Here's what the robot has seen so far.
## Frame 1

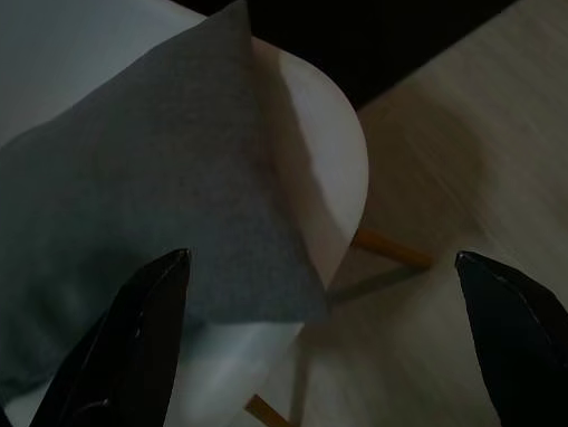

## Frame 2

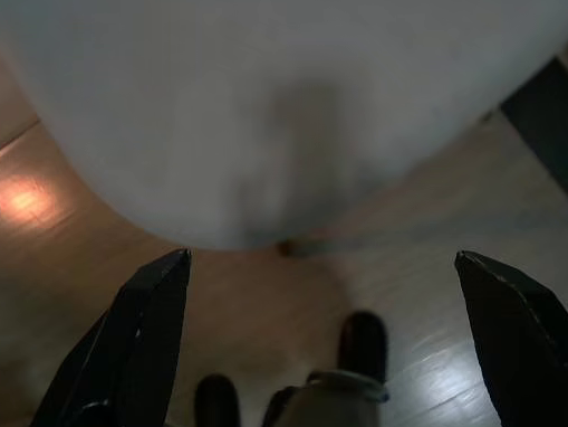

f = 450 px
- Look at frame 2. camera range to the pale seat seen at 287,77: 12.6in
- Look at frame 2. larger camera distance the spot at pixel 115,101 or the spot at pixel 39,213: The spot at pixel 39,213
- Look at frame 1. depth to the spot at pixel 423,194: 33.1in
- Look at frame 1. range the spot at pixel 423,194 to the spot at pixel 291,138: 20.1in
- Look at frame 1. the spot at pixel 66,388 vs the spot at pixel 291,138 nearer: The spot at pixel 66,388
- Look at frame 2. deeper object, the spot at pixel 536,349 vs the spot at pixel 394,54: The spot at pixel 394,54
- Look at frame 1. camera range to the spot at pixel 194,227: 12.2in
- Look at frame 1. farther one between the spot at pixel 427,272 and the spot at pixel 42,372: The spot at pixel 427,272
